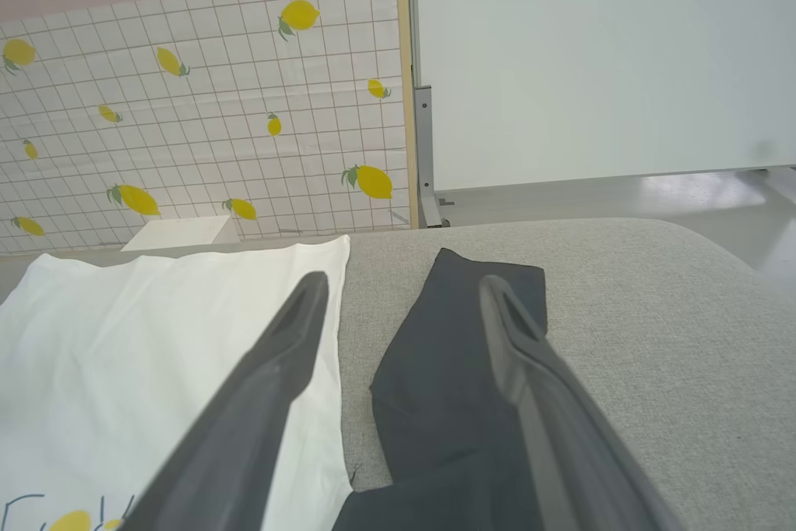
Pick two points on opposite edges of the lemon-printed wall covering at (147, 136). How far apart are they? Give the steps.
Physical span ≈ 46.9 cm
Edges: (138, 1), (153, 219)
Span in pixels = √((153 − 138)² + (219 − 1)²) = 219 px
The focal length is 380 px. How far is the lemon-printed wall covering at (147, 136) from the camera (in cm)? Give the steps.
Distance = focal length × physical span / span in pixels = 380 × 46.9 / 219 = 81.4 cm
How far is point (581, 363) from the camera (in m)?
0.264
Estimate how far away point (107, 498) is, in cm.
20.8
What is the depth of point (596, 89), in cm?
90.3
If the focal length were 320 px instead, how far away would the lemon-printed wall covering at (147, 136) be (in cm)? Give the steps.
Distance = focal length × physical span / span in pixels = 320 × 46.9 / 219 = 68.5 cm
